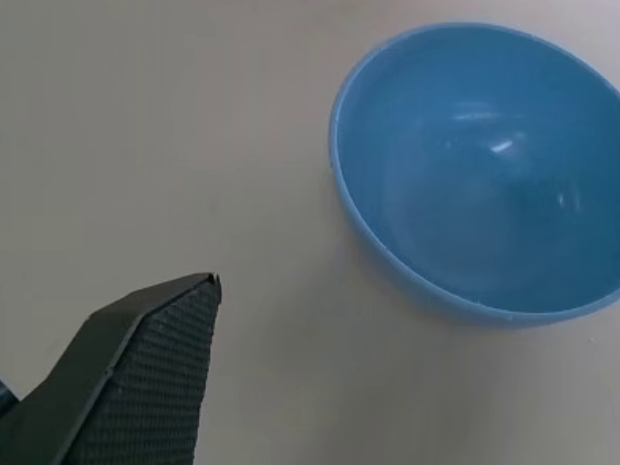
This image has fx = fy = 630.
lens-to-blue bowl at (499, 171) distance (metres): 0.266
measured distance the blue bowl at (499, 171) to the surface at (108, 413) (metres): 0.229
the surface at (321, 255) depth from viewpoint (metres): 0.254
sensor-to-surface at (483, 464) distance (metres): 0.220
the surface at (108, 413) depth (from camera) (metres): 0.067
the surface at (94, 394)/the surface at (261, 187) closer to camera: surface at (94, 394)
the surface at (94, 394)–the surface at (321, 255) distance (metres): 0.189
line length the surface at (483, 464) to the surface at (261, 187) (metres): 0.139
